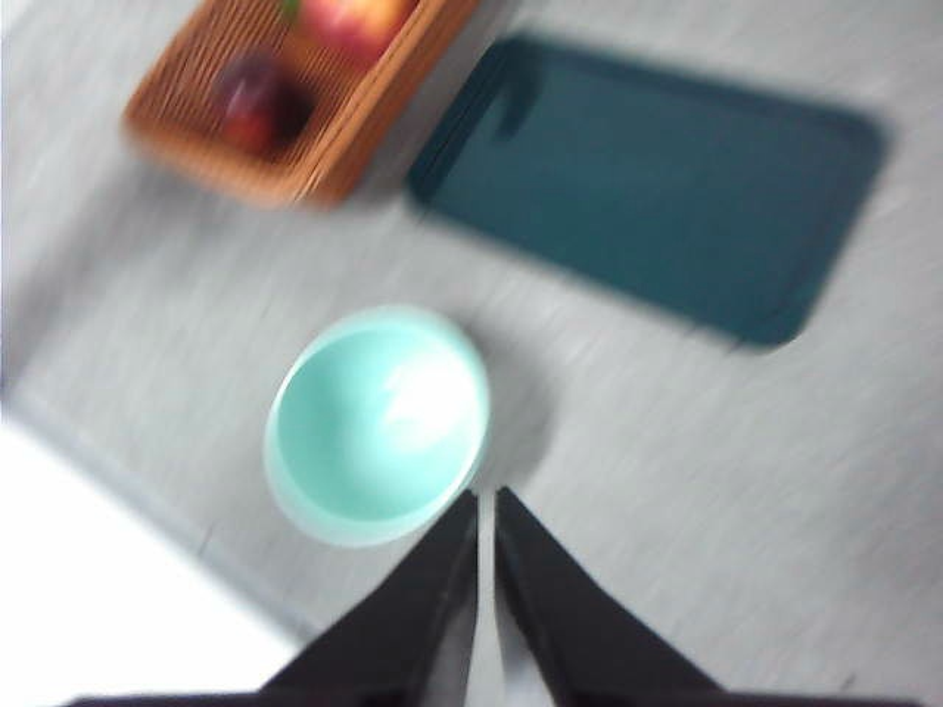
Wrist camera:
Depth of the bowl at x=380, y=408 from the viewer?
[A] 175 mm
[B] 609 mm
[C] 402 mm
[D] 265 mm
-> C
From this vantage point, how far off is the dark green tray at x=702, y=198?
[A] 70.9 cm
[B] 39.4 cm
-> B
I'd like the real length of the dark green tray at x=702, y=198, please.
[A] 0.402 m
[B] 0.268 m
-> B
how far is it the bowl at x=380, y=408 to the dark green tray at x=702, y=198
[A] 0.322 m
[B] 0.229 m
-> B
